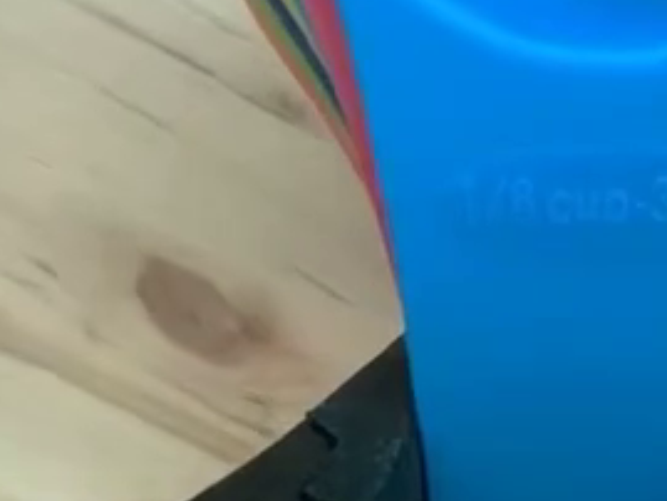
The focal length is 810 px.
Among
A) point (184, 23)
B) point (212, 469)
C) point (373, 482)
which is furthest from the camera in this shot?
point (212, 469)

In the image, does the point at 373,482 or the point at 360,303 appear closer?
the point at 373,482

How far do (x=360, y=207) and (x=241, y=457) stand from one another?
6.7 cm

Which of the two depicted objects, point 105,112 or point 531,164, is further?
point 105,112

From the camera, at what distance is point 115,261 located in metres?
0.18

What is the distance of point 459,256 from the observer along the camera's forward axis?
70 millimetres

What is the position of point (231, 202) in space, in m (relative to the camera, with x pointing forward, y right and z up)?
(0.172, -0.020, 0.010)

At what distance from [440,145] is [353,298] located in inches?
4.12

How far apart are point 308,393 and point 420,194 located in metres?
0.12

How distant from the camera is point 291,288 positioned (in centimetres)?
17.4

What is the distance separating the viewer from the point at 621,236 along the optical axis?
0.07m

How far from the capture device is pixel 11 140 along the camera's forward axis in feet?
0.60

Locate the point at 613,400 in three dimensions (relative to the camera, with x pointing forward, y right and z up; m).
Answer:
(0.071, 0.026, -0.014)

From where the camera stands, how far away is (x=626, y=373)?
7.0 centimetres

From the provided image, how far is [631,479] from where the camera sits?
74 millimetres

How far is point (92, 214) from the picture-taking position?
0.600ft

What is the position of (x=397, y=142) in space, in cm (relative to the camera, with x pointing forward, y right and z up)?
(6.8, 0.6, 0.9)

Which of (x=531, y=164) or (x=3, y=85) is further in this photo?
(x=3, y=85)

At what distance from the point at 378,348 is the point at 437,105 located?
11.1cm

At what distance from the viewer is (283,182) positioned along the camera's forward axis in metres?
0.17

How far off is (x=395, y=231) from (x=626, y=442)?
29mm

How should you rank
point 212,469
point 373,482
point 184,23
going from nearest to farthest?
1. point 373,482
2. point 184,23
3. point 212,469
